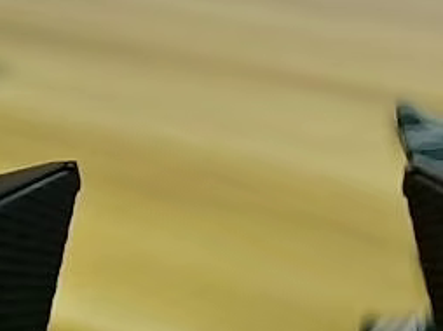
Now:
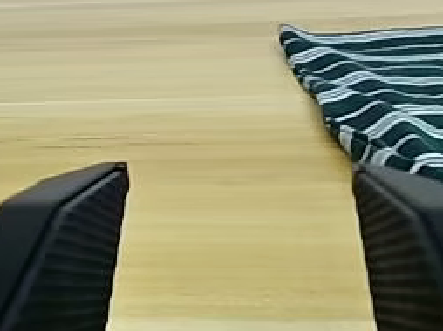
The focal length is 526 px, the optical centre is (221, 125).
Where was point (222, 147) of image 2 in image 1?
[326, 210]
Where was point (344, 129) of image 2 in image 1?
hidden
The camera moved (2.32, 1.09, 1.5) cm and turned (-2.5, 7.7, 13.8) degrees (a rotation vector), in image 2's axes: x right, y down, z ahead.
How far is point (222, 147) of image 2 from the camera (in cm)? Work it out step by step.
Same point in image 1: (326, 210)
Lens distortion: small
Corrected for the turn = (326, 210) rotated by (2.5, -7.7, -13.8) degrees = (268, 167)
Parallax in x = 268 - 222 = 46 px
Pixels from centre = 268 - 221 = 47 px
Depth = (focal length · move right - pixels from centre · move ahead) / parallax = (526 · 2.32 - 47 · 1.5) / 46 = (1220.32 - 70.5) / 46 = 1149.82 / 46 = 25.0 cm
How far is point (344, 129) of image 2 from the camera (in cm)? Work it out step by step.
Same point in image 1: hidden, so can't triangulate
Estimated depth ≈ 23.6 cm
